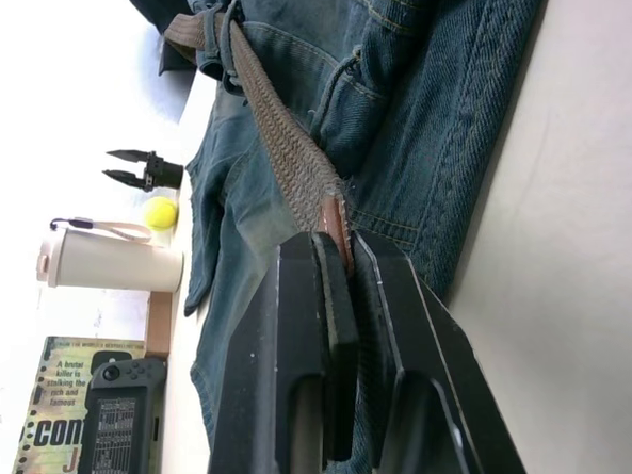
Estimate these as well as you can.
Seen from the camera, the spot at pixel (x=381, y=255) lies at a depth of 3.1 inches.
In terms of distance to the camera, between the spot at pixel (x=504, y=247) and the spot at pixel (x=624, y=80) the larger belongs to the spot at pixel (x=504, y=247).
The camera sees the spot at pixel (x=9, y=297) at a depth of 25.3 inches.
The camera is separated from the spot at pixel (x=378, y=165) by 7.0 inches.
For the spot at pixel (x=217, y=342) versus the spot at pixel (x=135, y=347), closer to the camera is the spot at pixel (x=217, y=342).
